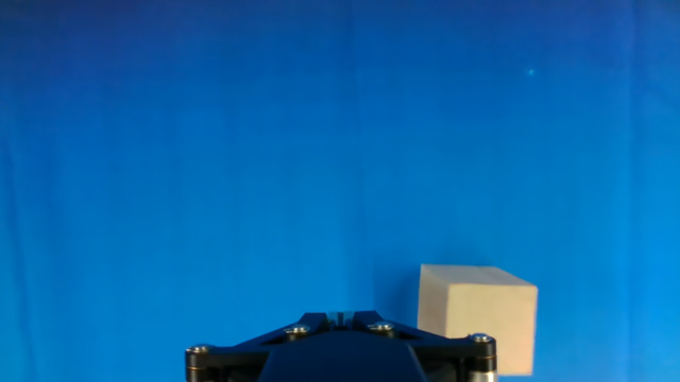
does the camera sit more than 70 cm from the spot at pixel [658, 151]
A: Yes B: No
B: No
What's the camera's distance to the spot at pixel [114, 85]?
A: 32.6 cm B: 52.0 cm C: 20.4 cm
A: 32.6 cm
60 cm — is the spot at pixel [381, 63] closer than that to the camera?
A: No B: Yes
B: Yes
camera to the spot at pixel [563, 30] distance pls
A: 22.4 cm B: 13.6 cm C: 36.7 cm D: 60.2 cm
C: 36.7 cm
